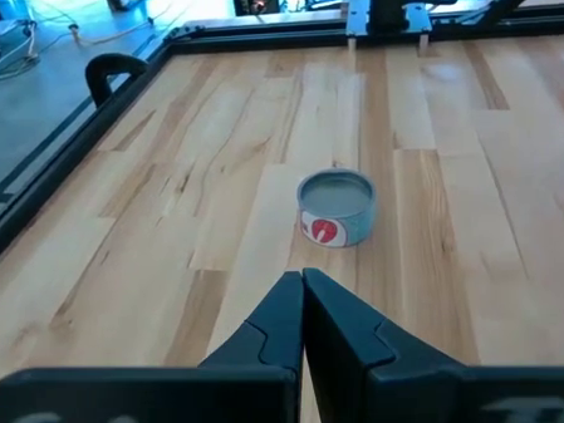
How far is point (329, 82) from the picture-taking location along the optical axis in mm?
567

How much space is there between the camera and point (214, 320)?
0.296m

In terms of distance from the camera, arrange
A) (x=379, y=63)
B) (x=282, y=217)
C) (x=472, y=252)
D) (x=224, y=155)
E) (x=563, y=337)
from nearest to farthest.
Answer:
(x=563, y=337)
(x=472, y=252)
(x=282, y=217)
(x=224, y=155)
(x=379, y=63)

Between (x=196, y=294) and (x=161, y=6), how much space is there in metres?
4.058

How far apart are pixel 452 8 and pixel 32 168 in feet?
6.803

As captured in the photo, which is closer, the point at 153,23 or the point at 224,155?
the point at 224,155

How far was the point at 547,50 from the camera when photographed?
570 mm

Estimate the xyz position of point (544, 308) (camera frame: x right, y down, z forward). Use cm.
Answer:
(17.7, 6.6, 28.2)

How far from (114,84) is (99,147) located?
0.615 ft

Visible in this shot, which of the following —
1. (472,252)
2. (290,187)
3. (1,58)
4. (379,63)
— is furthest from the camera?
(1,58)

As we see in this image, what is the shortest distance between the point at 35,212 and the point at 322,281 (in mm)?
411

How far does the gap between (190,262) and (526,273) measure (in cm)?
25.9

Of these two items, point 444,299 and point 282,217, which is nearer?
point 444,299

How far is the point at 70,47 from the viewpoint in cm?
336.3

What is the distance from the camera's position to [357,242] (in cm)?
34.0

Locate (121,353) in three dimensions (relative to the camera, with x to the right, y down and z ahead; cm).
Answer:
(-11.4, 10.1, 28.2)

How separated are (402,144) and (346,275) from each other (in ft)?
0.614

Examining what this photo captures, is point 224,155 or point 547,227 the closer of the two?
point 547,227

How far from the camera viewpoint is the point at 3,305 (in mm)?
323

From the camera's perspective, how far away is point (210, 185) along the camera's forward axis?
1.373 feet

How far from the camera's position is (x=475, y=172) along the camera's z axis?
0.394m

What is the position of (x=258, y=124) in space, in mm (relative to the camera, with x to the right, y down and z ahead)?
(-30, -106, 499)

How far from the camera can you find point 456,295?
29.5 centimetres
